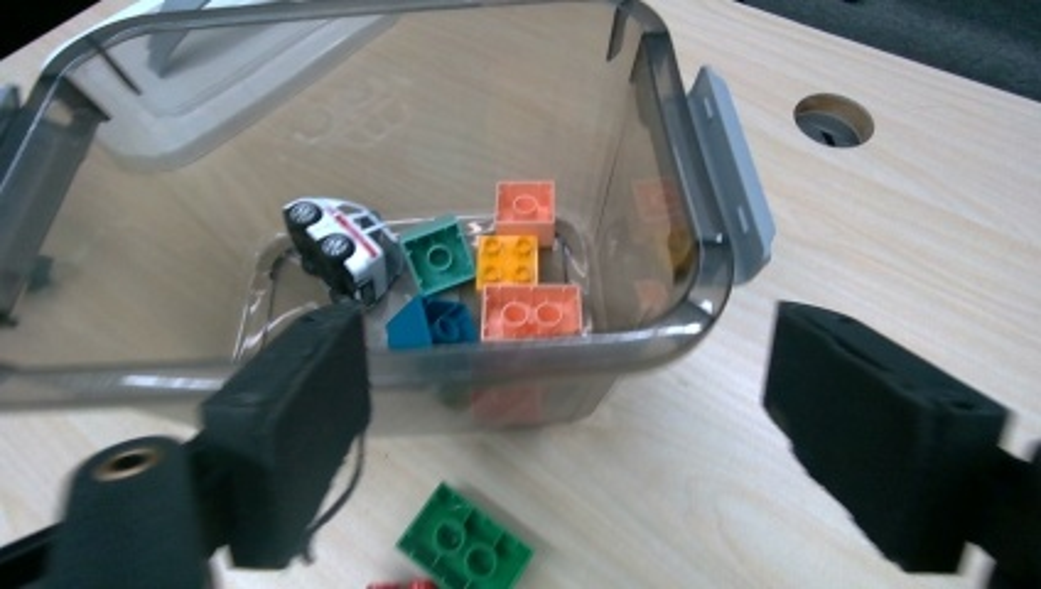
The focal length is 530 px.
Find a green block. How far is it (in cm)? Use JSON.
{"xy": [465, 548], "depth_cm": 21.9}
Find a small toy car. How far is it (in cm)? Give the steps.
Location: (344, 241)
Endpoints: (295, 200), (389, 286)
Span in pixels = √((389 − 295)² + (286 − 200)²) = 127 px
Real span ≈ 6.4 cm
Depth = focal length × real span ÷ span in pixels = 530 × 6.4 ÷ 127 = 26.7 cm
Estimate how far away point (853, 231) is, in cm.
30.3
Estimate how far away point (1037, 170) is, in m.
0.32
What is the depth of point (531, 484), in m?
0.25
